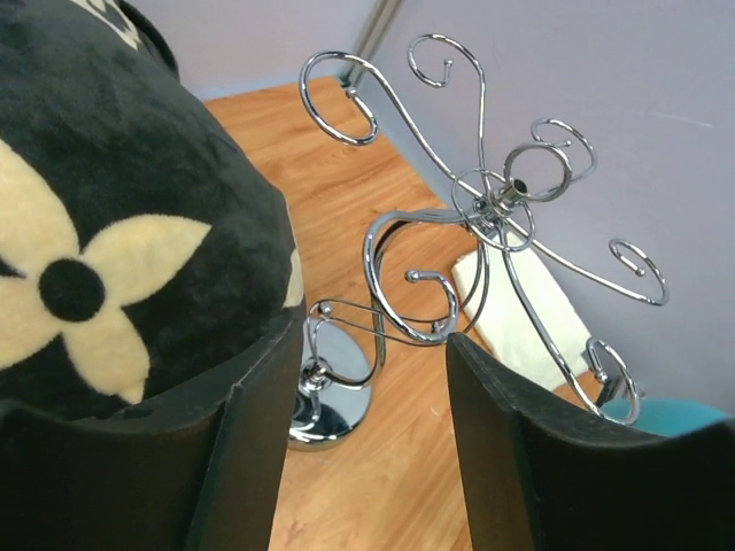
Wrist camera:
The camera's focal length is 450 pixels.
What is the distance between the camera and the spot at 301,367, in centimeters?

In this image, the depth of the spot at 301,367 is roughly 47.7 centimeters.

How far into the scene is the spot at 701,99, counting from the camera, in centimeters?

The estimated depth of the spot at 701,99 from the camera is 54.1 centimeters.

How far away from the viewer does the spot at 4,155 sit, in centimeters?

From the lens, the spot at 4,155 is about 22.1 centimeters away.

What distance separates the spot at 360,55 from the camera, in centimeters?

Seen from the camera, the spot at 360,55 lies at a depth of 80.2 centimeters.

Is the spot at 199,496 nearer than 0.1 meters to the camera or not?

yes

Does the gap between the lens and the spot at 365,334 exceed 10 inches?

yes

